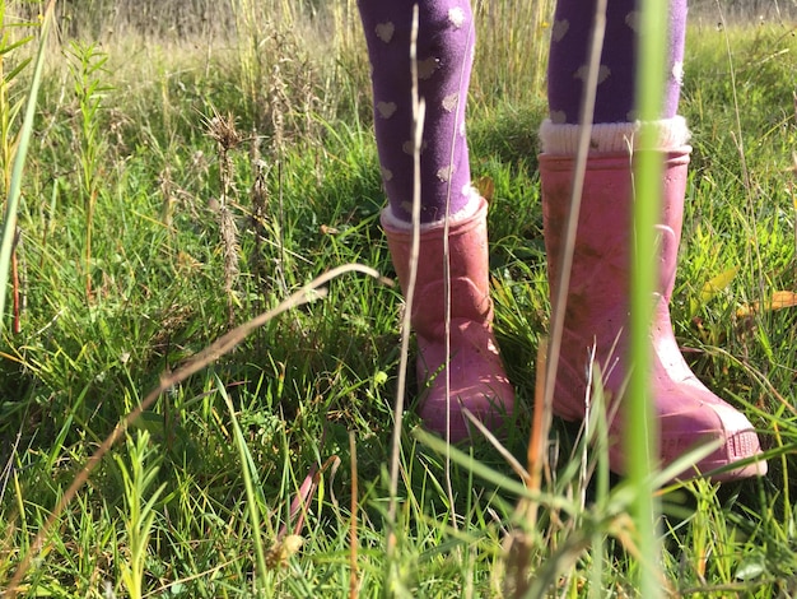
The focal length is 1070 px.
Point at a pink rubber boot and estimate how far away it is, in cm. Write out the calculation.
Location: (611, 315)
Opposite edges: (565, 154), (690, 476)
Span in the image = √((690 - 565)² + (476 - 154)²) = 345 px
Physical span ≈ 19.5 cm
Depth = focal length × physical span / span in the image = 1070 × 19.5 / 345 = 60.5 cm
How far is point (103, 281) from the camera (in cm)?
77.8
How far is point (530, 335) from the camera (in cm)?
69.4
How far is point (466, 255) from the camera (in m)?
0.682
